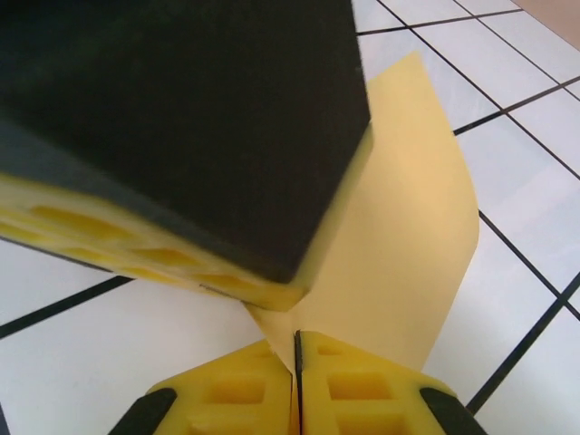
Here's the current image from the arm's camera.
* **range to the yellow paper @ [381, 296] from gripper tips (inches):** 2
